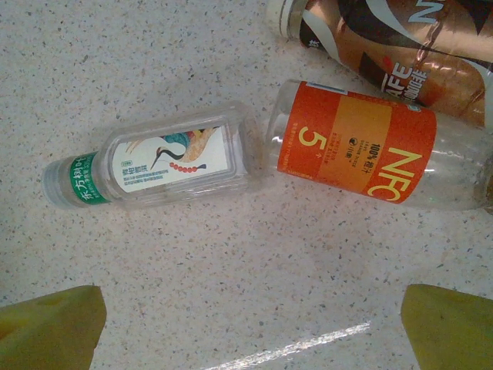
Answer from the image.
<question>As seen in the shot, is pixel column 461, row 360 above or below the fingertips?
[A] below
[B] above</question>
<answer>[A]</answer>
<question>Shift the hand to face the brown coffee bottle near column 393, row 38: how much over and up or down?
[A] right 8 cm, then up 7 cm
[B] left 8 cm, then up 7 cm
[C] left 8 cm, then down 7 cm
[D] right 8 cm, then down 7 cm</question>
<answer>[A]</answer>
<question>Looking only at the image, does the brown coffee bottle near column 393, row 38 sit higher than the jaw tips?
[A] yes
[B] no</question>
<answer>[A]</answer>
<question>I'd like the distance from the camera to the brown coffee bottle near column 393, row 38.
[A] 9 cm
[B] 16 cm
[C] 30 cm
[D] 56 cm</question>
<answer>[B]</answer>
